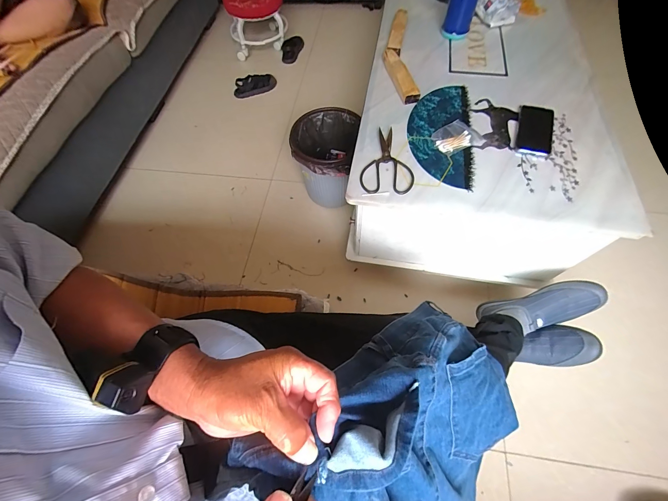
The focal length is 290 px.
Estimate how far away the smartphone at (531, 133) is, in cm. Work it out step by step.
Opposite edges: (537, 106), (531, 154)
Physical size across the line of sight ≈ 11.6 cm
Size in pixels = sqrt((537 - 531)^2 + (154 - 106)^2) = 48 px
Distance = focal length * physical size / size in pixels = 290 * 11.6 / 48 = 70.1 cm
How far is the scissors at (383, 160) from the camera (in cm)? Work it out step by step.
Opposite edges: (379, 127), (379, 191)
Physical size across the line of sight ≈ 14.7 cm
Size in pixels = 191 - 127 = 64 px
Distance = focal length * physical size / size in pixels = 290 * 14.7 / 64 = 66.6 cm
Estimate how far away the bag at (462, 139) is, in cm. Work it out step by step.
Opposite edges: (437, 149), (476, 130)
Physical size across the line of sight ≈ 10.3 cm
Size in pixels = sqrt((476 - 437)^2 + (149 - 130)^2) = 43 px
Distance = focal length * physical size / size in pixels = 290 * 10.3 / 43 = 69.5 cm
